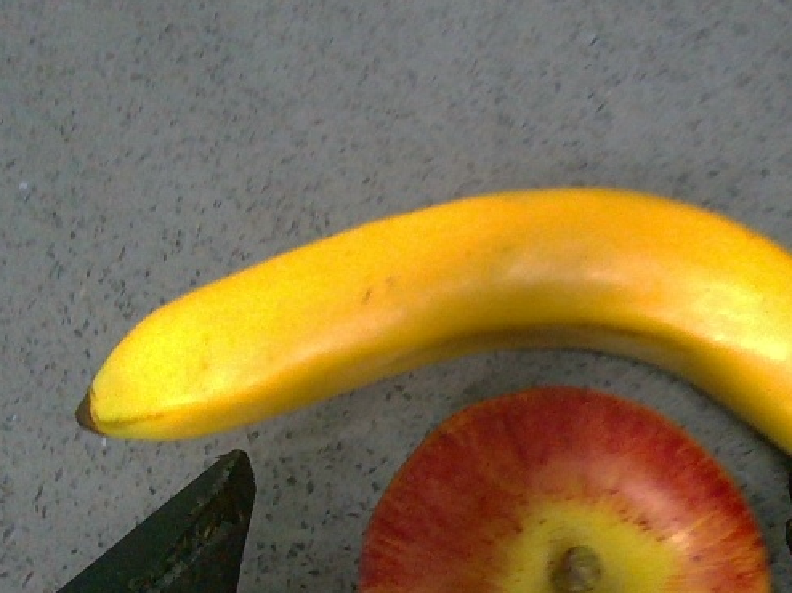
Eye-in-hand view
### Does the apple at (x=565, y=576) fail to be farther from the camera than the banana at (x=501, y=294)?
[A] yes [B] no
A

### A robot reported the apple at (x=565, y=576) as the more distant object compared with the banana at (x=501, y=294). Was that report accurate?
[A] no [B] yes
A

